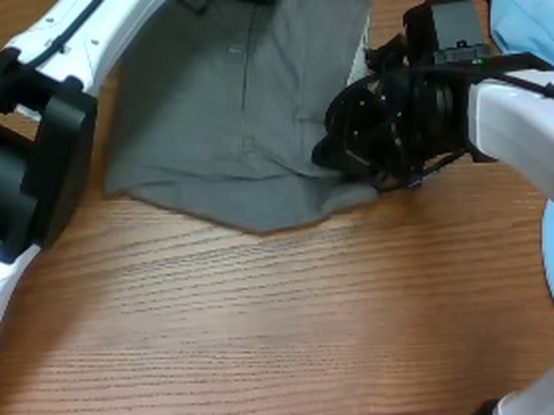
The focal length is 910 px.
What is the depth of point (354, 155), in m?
0.82
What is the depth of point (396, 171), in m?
0.84
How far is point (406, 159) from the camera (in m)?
0.81
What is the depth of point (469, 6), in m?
0.76
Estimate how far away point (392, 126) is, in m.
0.80
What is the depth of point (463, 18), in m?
0.76
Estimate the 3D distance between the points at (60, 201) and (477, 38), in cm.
39.0
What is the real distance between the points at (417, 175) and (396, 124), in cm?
8.2
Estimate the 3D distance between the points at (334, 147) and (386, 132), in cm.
4.8
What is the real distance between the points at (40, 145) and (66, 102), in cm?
3.3
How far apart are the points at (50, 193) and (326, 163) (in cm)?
39.5
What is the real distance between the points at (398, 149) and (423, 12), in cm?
12.3
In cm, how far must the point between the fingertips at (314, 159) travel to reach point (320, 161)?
2.2
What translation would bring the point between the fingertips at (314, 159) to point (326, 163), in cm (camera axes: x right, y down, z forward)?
0.6, 0.2, -3.6
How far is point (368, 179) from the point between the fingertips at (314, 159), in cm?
8.2
